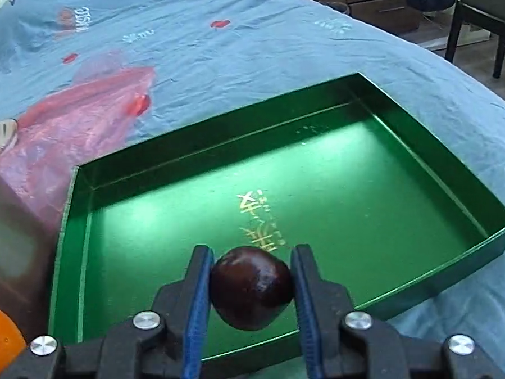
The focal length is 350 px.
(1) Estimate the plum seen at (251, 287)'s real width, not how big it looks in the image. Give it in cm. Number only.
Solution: 2.8
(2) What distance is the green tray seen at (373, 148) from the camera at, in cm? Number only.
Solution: 28.4
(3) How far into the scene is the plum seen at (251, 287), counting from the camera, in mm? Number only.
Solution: 106
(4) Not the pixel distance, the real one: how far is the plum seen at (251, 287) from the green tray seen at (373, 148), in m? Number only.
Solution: 0.214
